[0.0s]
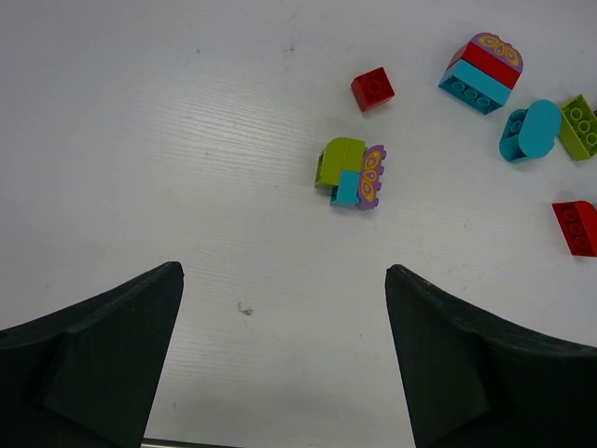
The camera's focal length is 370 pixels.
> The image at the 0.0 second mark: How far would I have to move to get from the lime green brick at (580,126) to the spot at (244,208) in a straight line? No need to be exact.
My estimate is 37 cm.
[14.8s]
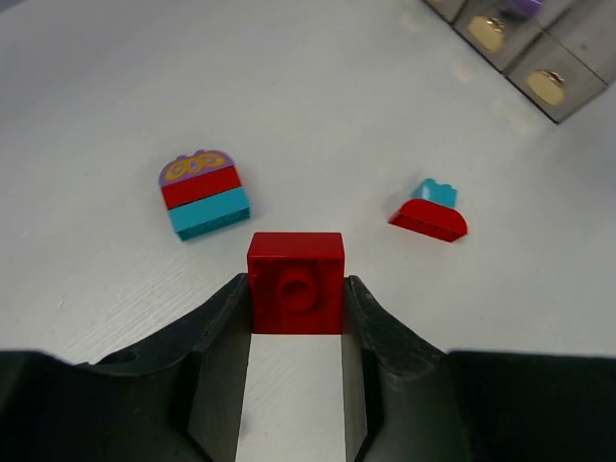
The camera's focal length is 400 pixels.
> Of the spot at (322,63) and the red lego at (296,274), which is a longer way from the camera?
The spot at (322,63) sits farther back.
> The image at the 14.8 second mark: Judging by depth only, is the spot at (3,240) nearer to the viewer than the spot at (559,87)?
yes
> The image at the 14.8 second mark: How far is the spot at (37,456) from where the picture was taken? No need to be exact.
It's roughly 4 cm from the lens.
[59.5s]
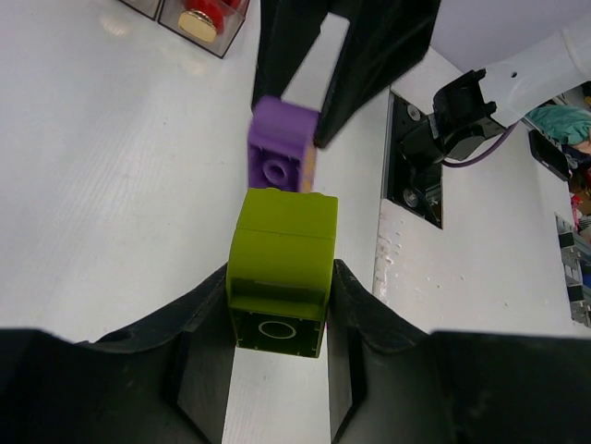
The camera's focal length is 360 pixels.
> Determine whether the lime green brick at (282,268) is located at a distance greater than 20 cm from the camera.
no
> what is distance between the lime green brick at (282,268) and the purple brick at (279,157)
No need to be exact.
approx 8 cm
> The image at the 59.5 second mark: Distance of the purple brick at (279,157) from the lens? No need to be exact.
Roughly 18 cm from the viewpoint.
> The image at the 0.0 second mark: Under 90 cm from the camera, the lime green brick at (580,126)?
yes
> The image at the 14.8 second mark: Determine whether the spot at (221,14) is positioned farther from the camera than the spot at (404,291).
yes
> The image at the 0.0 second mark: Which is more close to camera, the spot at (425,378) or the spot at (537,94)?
The spot at (425,378) is in front.
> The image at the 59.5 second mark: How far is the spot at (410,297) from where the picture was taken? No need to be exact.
I'd estimate 47 cm.
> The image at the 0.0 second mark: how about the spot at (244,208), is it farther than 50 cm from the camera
no
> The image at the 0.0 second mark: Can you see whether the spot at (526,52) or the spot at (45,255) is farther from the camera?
The spot at (526,52) lies farther out.
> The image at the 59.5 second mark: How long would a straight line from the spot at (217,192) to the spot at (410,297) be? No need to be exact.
Just about 28 cm.
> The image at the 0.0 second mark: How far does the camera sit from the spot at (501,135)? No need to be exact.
The camera is 40 cm from the spot at (501,135).
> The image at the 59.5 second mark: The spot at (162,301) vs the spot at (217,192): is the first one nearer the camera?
yes
